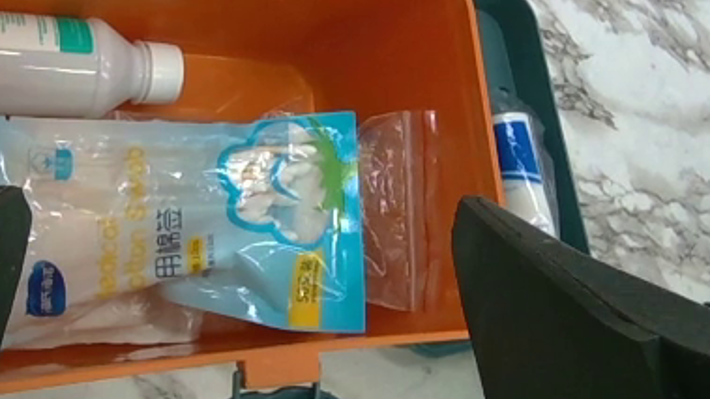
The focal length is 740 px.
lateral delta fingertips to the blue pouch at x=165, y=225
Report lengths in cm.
3.2 centimeters to the left.

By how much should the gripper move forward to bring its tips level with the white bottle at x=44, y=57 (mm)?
134 millimeters.

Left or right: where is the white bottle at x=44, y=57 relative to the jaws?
Left.

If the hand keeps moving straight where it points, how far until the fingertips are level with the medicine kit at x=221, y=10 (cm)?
17.8 centimeters.

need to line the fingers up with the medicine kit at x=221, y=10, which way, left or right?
Left.

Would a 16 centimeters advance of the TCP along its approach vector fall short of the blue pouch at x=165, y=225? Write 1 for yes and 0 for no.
0

